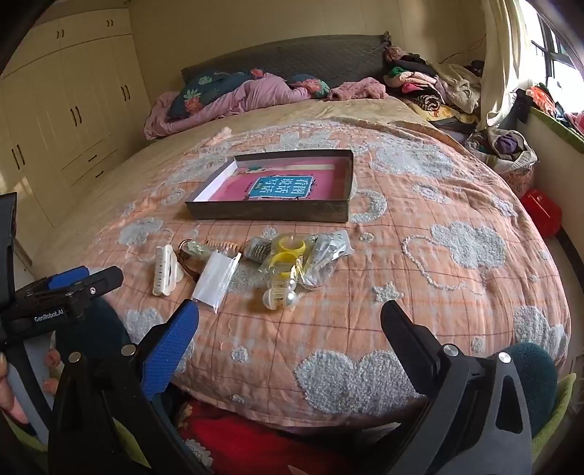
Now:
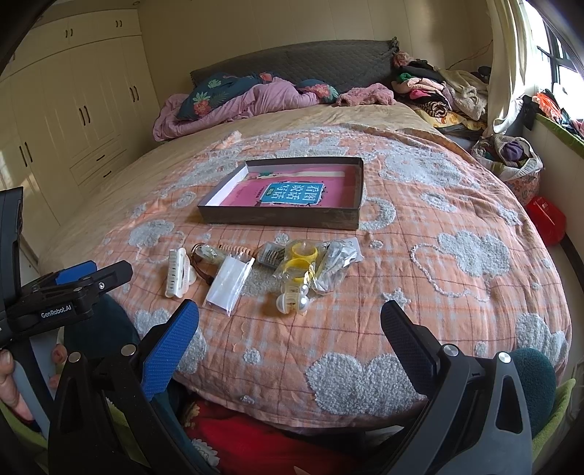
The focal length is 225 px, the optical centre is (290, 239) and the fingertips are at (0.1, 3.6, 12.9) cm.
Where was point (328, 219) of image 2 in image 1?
[317, 212]
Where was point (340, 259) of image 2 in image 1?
[328, 253]
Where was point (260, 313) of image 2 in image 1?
[247, 309]
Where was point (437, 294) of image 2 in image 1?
[431, 287]
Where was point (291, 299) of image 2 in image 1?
[279, 295]
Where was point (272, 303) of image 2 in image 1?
[259, 299]
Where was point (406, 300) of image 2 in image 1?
[399, 294]
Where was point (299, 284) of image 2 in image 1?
[286, 278]
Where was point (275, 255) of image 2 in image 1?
[262, 249]
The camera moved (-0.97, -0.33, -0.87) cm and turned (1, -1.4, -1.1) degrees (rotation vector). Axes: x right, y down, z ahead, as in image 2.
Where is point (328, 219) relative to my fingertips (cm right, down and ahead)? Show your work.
Same point in image 1: (317, 212)
Lens distortion: small
With the camera's turn undone = (317, 212) rotated by (-1, 1.4, 1.1) degrees = (323, 216)
Disparity in x = 323 − 328 = -5 px, too small to triangulate
Depth ≈ 34.3 cm
Right of the camera ≈ 5.9 cm
Down from the camera ≈ -3.2 cm
Offset = (right, down, depth) − fingertips = (5.9, -3.2, 34.3) − (0.1, 3.6, 12.9) = (5.8, -6.8, 21.4) cm
If I closed now, would that point be between the fingertips? no
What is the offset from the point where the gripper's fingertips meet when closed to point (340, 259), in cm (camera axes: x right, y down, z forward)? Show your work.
Same point in image 1: (328, 253)
Lens distortion: small
With the camera's turn undone = (328, 253) rotated by (-1, 1.4, 1.1) degrees = (333, 258)
Disparity in x = 333 − 340 = -7 px, too small to triangulate
Depth ≈ 27.5 cm
Right of the camera = (x − centre x) × depth / focal length = (340 − 290) × 27.5 / 225 = 6.1 cm
Down from the camera = (y − centre y) × depth / focal length = (259 − 239) × 27.5 / 225 = 2.4 cm
Offset = (right, down, depth) − fingertips = (6.1, 2.4, 27.5) − (0.1, 3.6, 12.9) = (6.0, -1.2, 14.6) cm
If I closed now, would that point be between the fingertips? no
